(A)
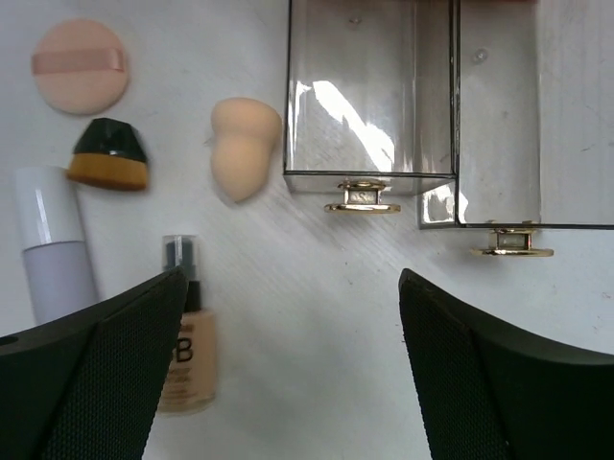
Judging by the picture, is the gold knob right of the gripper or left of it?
right
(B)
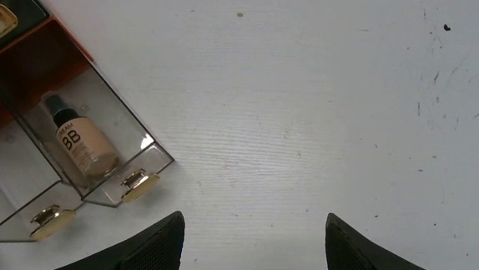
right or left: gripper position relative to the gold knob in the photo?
right
